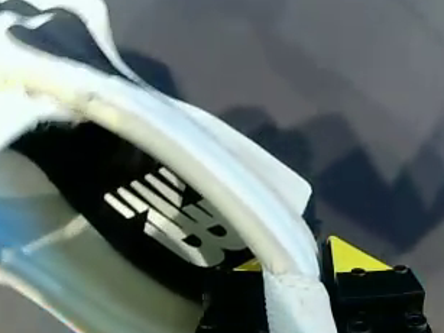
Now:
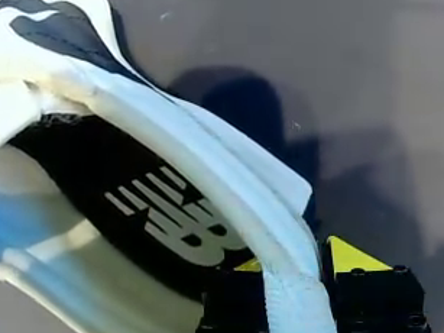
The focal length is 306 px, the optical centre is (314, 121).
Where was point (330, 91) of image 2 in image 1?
[244, 6]
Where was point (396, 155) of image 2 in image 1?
[273, 45]
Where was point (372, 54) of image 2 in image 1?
out of view
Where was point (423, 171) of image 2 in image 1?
[288, 58]
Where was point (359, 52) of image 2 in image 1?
out of view
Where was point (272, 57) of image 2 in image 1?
out of view
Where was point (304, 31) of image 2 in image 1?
out of view
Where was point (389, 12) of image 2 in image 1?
out of view
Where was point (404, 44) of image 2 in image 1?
out of view
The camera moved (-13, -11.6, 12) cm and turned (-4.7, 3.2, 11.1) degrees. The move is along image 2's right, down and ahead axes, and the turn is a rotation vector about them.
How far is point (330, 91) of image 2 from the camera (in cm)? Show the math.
Same point in image 1: (244, 6)
Lens distortion: too large to triangulate
Depth ≈ 18.0 cm
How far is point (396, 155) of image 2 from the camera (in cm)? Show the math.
Same point in image 1: (273, 45)
Lens distortion: small
Without the rotation = (273, 45) rotated by (4.7, -3.2, -11.1) degrees = (238, 28)
Disparity in x = 238 - 396 = -158 px
Pixels from centre = 238 - 314 = -76 px
Depth = (focal length * move right - pixels from centre * move ahead) / disparity = (306 * (-13) - (-76) * 12) / (-158) = (-3978 - (-912)) / (-158) = -3066 / (-158) = 19.4 cm
